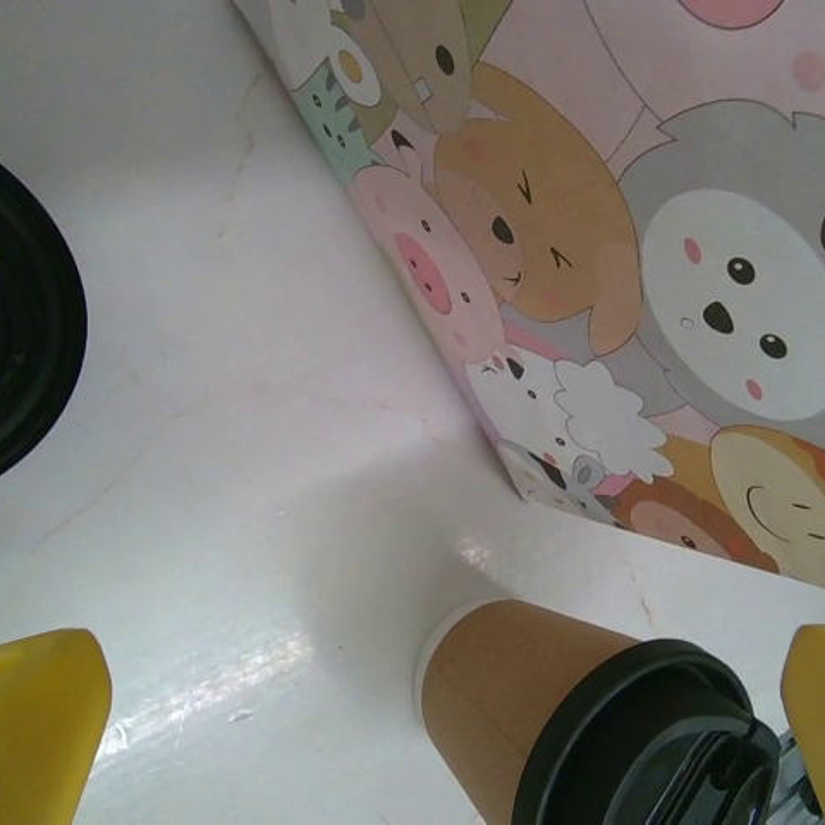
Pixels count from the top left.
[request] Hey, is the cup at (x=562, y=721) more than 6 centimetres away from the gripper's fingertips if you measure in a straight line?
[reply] Yep.
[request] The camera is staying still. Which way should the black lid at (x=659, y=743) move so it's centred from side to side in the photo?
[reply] left
